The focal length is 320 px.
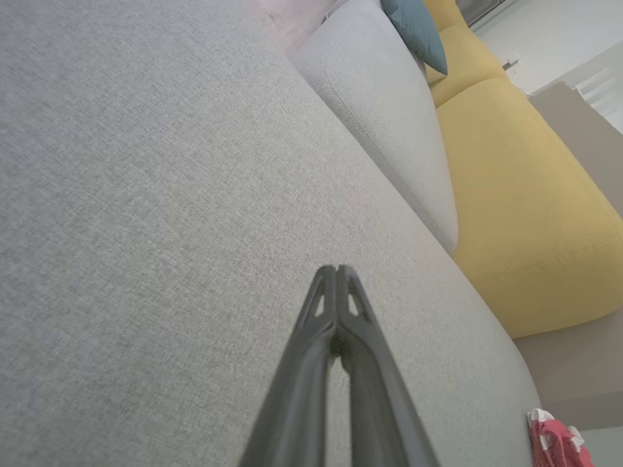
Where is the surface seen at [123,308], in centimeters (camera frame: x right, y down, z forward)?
(-8.4, 3.4, 14.6)

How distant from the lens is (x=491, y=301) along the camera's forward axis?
0.758 m

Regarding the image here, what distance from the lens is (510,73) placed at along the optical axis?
189.6 cm

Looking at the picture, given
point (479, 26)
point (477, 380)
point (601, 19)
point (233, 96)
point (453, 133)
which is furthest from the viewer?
point (479, 26)

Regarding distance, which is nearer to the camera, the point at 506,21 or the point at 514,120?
the point at 514,120

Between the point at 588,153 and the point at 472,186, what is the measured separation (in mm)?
587

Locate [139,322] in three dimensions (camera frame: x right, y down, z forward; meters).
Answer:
(-0.079, 0.041, 0.148)

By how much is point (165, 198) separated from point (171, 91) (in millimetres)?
84

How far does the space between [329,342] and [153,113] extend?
0.188 m

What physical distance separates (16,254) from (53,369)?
4.7cm

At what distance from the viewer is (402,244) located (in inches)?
14.72

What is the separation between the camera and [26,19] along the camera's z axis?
0.558ft

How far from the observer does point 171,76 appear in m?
0.224

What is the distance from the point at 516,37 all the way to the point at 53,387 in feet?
9.667

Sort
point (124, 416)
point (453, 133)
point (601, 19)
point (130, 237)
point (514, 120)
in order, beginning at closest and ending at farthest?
point (124, 416) → point (130, 237) → point (514, 120) → point (453, 133) → point (601, 19)

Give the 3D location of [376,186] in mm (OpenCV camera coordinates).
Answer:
(83, -60, 404)

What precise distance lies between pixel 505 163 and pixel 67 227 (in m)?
1.075

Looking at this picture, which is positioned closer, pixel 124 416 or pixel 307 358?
pixel 307 358

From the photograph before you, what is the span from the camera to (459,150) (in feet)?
3.774

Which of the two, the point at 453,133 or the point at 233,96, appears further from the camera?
the point at 453,133

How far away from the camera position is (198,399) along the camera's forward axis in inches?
6.03

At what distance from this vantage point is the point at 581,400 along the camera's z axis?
27.24 inches

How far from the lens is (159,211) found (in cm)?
17.5
